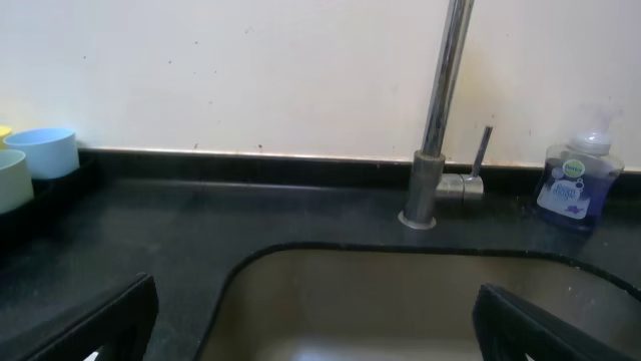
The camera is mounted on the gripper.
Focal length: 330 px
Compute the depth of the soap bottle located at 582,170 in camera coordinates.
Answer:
42.4 centimeters
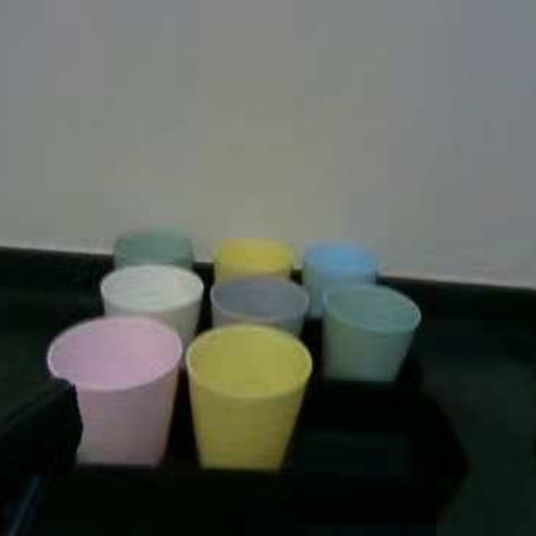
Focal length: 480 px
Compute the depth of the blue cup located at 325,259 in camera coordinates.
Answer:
46.8 centimeters
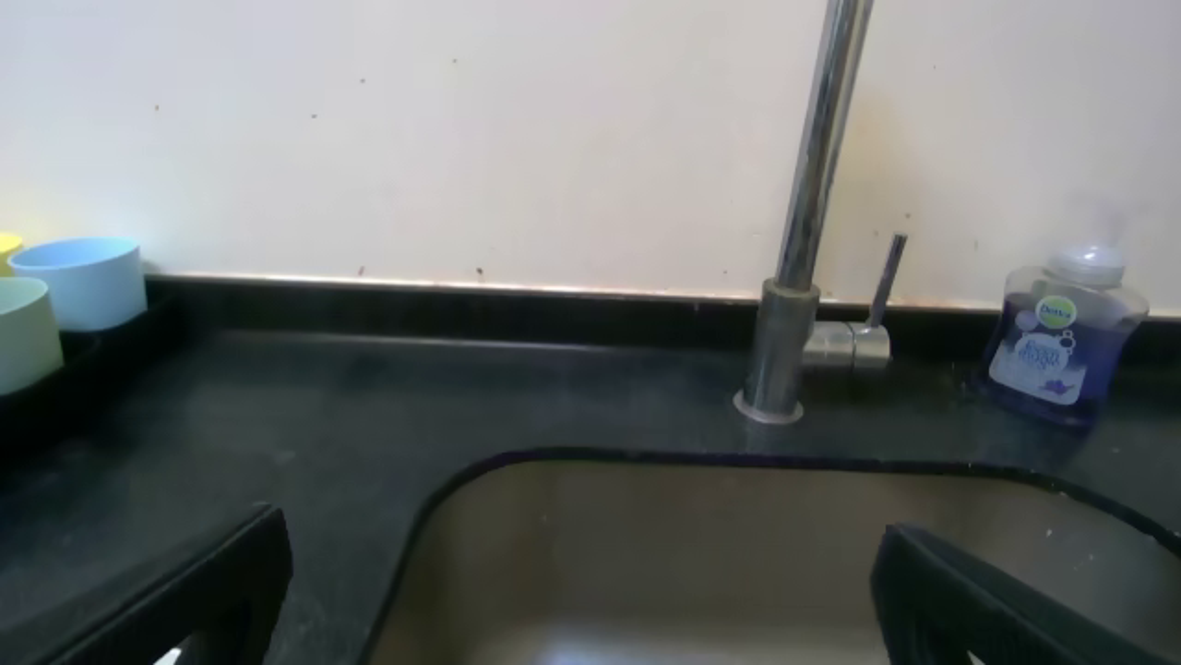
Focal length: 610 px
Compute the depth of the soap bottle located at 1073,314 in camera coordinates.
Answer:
42.5 centimeters
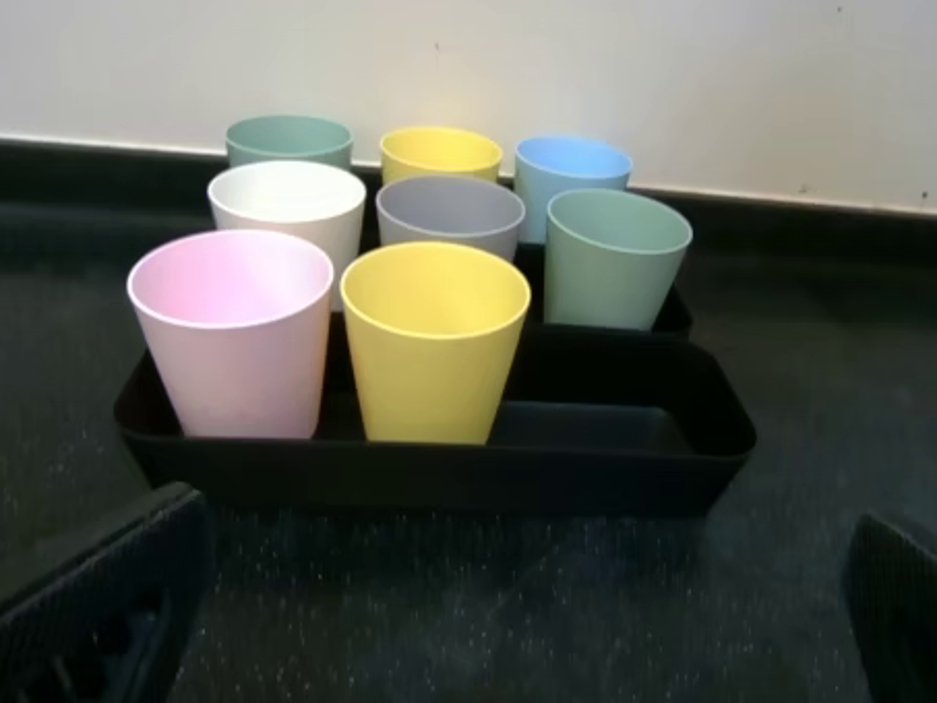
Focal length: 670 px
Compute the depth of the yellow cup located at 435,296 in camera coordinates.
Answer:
29.3 centimeters
